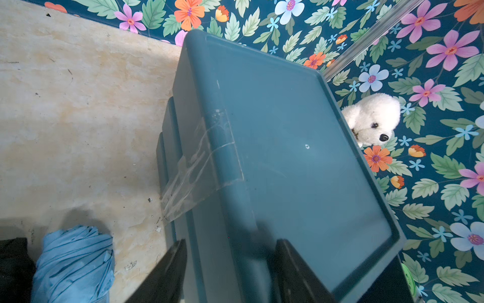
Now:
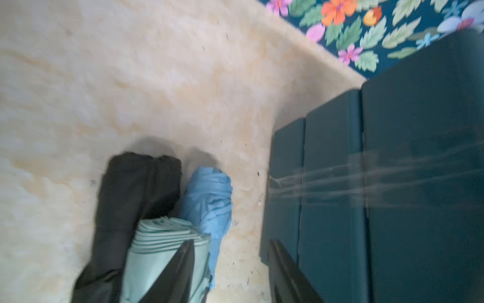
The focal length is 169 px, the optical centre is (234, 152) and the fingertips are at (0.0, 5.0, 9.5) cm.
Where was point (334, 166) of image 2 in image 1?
[176, 177]
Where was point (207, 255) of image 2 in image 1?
out of view
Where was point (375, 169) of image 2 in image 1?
[186, 172]
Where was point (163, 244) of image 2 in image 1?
out of view
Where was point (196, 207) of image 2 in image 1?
[39, 288]
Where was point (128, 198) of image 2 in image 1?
out of view
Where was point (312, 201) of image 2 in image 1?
[175, 214]
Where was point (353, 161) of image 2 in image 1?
[179, 169]
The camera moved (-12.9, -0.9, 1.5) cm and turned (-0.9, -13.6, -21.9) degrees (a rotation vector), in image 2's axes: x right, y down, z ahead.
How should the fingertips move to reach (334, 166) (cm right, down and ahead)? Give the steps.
Match in image 1: (176, 177)
Lens distortion: small
Without the rotation = (176, 177) rotated by (0.9, 13.6, 21.9) degrees = (213, 158)
Parallax in x = 213 - 334 = -121 px
Pixels from centre = 213 - 234 = -21 px
Depth = (focal length × move right - pixels from centre × move ahead) / parallax = (169 × (-12.9) - (-21) × 1.5) / (-121) = (-2180.1 - (-31.5)) / (-121) = -2148.6 / (-121) = 17.8 cm
Right of the camera = (x - centre x) × depth / focal length = (334 - 234) × 17.8 / 169 = 10.5 cm
Down from the camera = (y - centre y) × depth / focal length = (166 - 152) × 17.8 / 169 = 1.5 cm
Offset = (right, down, depth) - fingertips = (10.5, 1.5, 17.8) - (0.0, 5.0, 9.5) = (10.5, -3.5, 8.3) cm
Between the fingers? no
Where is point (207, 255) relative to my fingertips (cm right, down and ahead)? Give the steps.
Match in image 1: out of view, so can't triangulate
Depth ≈ 15.4 cm
Right of the camera ≈ -2.5 cm
Down from the camera ≈ 8.8 cm
Offset = (right, down, depth) - fingertips = (-2.5, 8.8, 15.4) - (0.0, 5.0, 9.5) = (-2.5, 3.8, 5.9) cm
Between the fingers? no
